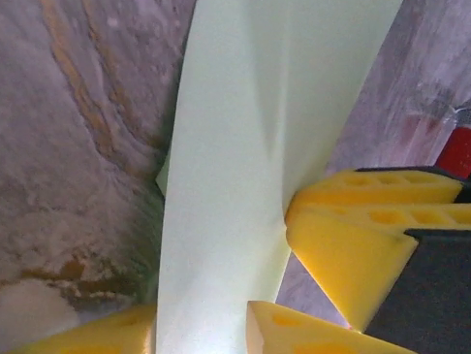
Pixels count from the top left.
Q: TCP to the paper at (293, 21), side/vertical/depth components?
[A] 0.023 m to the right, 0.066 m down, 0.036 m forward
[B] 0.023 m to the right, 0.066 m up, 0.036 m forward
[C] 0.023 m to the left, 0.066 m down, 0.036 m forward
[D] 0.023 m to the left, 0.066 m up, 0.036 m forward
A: [B] 0.023 m to the right, 0.066 m up, 0.036 m forward
